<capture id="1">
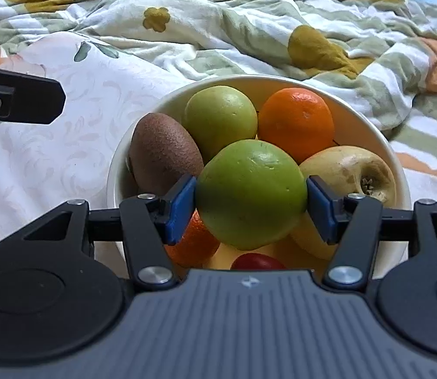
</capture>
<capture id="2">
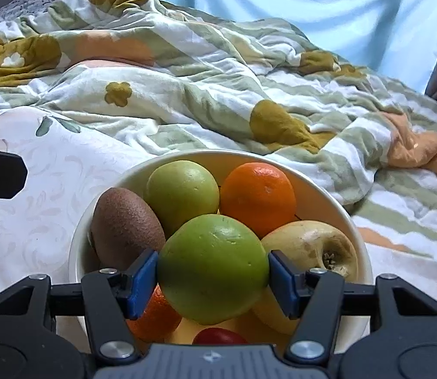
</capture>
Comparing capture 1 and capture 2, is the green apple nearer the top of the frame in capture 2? no
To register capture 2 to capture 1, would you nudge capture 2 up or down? up
